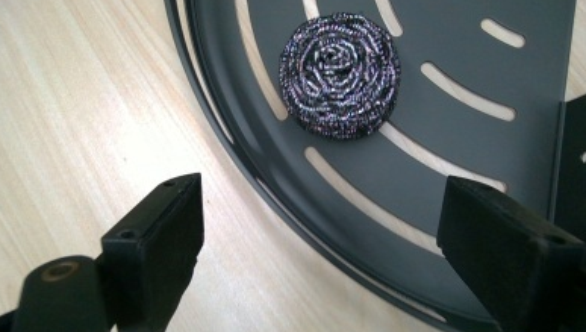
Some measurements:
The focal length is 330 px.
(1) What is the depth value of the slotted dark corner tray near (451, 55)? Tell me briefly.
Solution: Around 7.3 inches.
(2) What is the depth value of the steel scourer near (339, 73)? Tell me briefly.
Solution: Around 5.9 inches.
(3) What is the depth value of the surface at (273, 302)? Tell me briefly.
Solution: Around 7.3 inches.
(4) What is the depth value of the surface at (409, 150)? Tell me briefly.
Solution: Around 7.2 inches.
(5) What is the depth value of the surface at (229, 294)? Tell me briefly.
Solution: Around 7.4 inches.
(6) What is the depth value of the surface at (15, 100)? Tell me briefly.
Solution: Around 8.2 inches.
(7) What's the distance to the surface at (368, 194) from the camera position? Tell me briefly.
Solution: Approximately 7.2 inches.
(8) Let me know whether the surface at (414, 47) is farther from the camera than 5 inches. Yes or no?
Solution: Yes.
